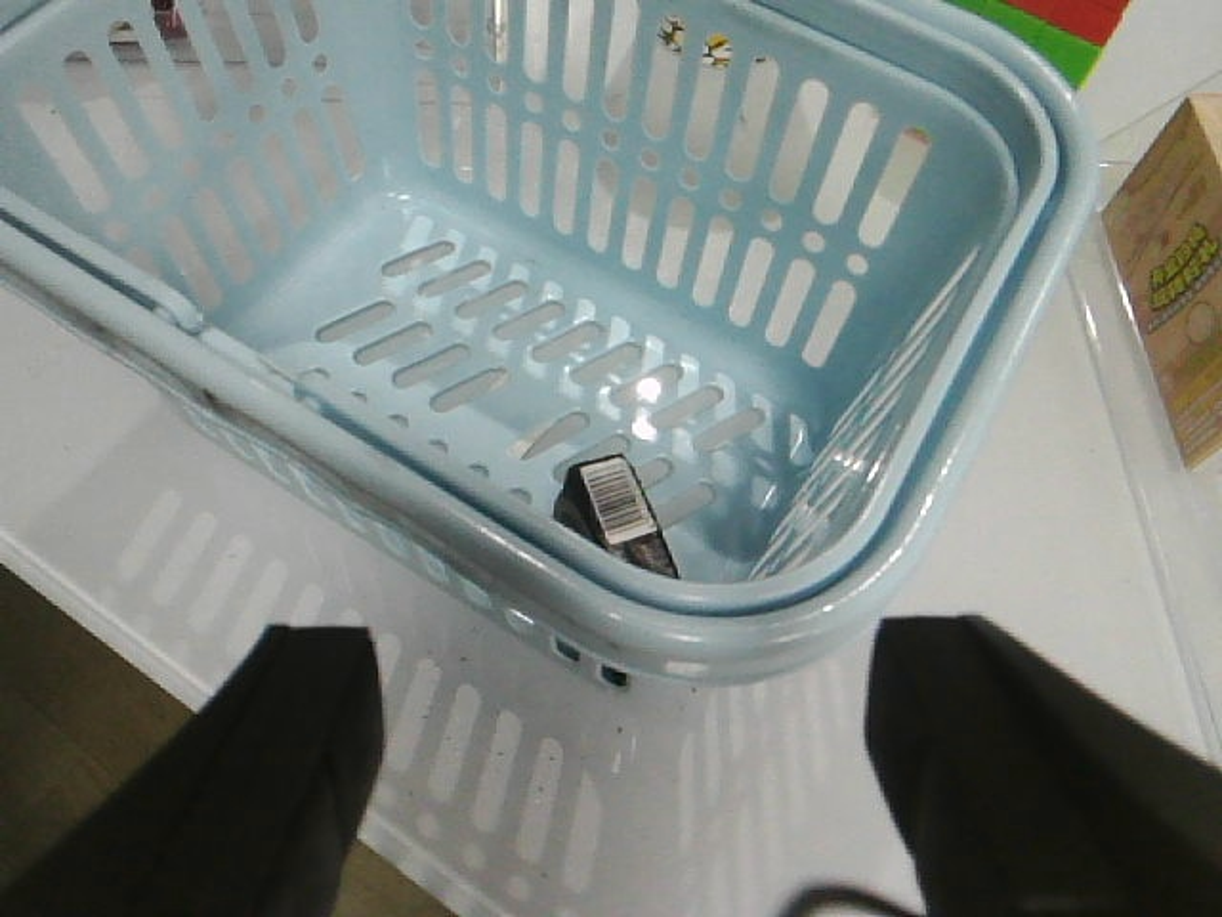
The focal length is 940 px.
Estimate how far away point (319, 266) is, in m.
0.457
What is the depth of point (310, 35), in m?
0.395
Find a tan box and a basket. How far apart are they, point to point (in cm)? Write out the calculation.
Tan box: at (1165, 218), depth: about 45.5 cm
Basket: at (440, 253), depth: about 47.0 cm
Gap in the image plane: about 35.1 cm
Depth gap = 47.0 - 45.5 = 1.5 cm
Distance = sqrt(gap in the image plane^2 + depth gap^2) = sqrt(35.1^2 + 1.5^2) = 35.1 cm
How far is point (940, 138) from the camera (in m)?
0.309
